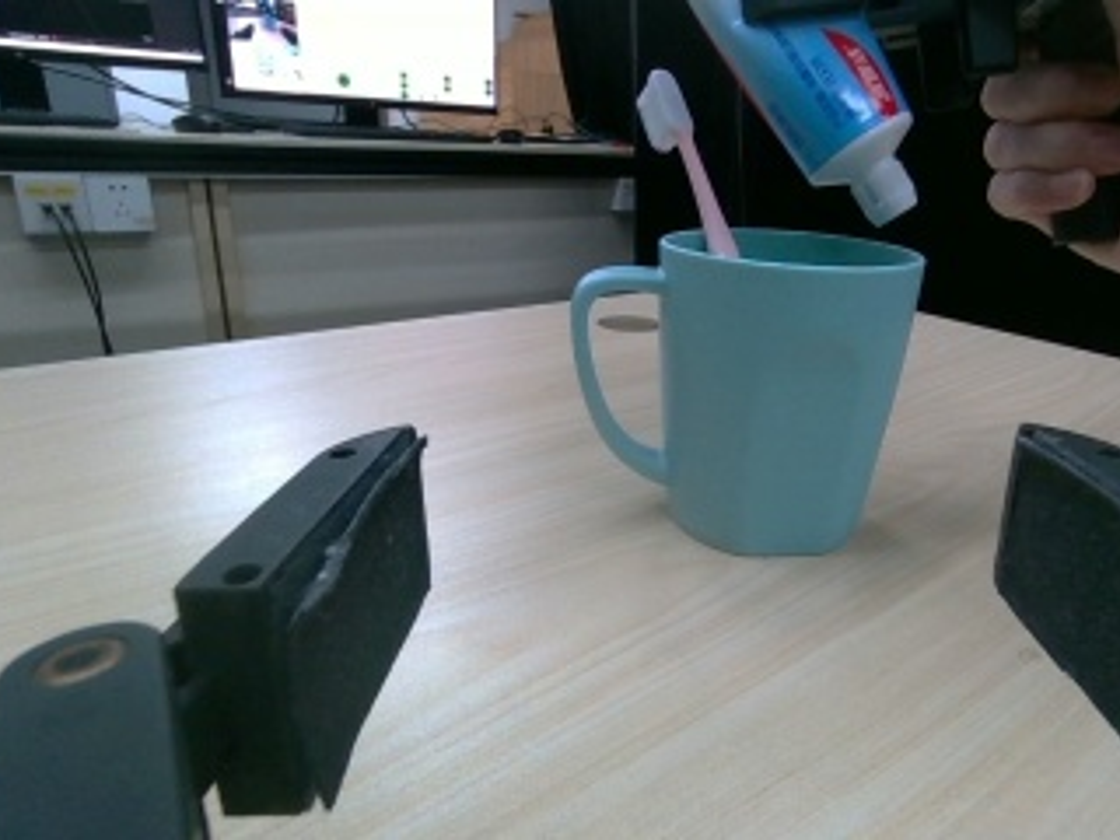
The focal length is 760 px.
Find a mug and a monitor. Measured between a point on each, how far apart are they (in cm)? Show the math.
Mug: at (789, 404), depth ≈ 23.5 cm
Monitor: at (351, 36), depth ≈ 158.9 cm
Offset across the image ≈ 103.3 cm
Depth offset = 158.9 − 23.5 = 135.4 cm
Total distance = √(offset across the image² + depth offset²) = √(103.3² + 135.4²) = 170.3 cm
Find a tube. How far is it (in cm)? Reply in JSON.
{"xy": [813, 82], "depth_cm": 23.8}
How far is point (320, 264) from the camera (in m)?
1.437
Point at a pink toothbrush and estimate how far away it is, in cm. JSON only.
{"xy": [684, 148], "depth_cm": 28.7}
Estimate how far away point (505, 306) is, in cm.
174.5
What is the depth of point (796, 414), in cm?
23.7
